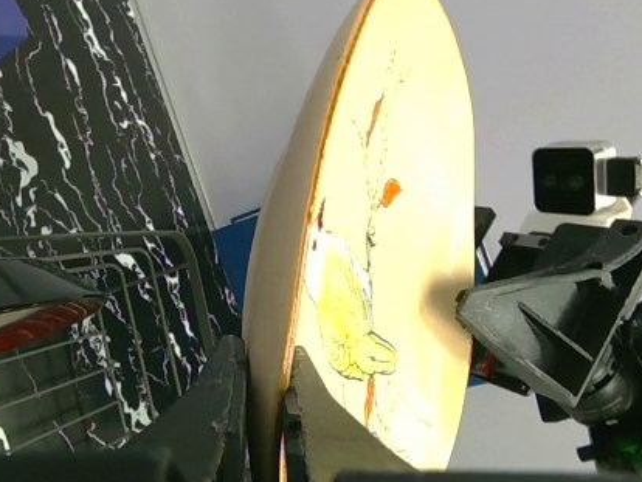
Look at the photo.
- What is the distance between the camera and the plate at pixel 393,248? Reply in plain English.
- It's roughly 0.225 m from the lens.
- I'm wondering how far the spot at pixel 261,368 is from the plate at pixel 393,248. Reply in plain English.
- They're about 0.118 m apart.
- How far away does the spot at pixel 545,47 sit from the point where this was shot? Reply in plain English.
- Close to 0.687 m.
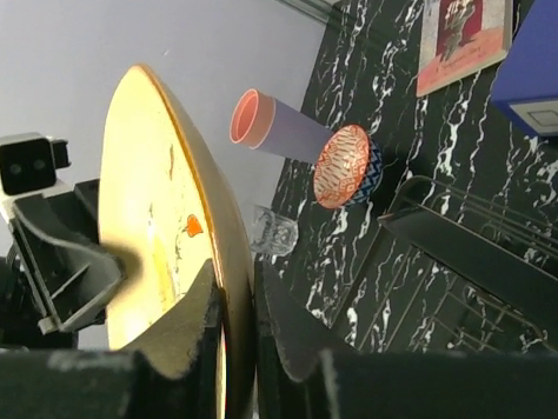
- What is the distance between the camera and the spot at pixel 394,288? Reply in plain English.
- It's roughly 0.562 m from the lens.
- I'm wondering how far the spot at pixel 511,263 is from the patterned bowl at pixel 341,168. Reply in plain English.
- They're about 0.410 m apart.
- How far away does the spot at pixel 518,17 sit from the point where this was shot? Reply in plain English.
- Close to 0.515 m.
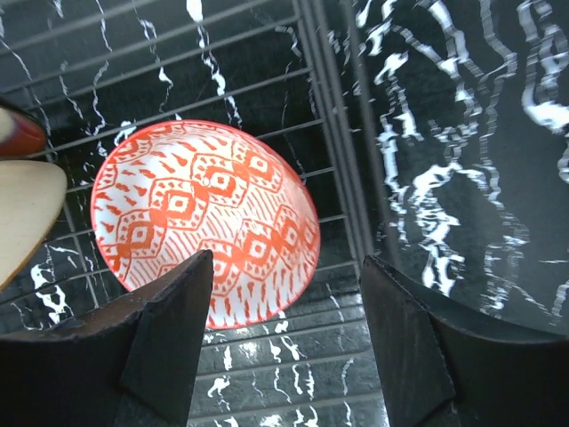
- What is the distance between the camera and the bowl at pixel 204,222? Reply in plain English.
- It's roughly 0.212 m from the lens.
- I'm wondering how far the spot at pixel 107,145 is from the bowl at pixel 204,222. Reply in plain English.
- They're about 0.109 m apart.
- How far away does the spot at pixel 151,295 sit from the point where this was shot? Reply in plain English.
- Close to 0.097 m.
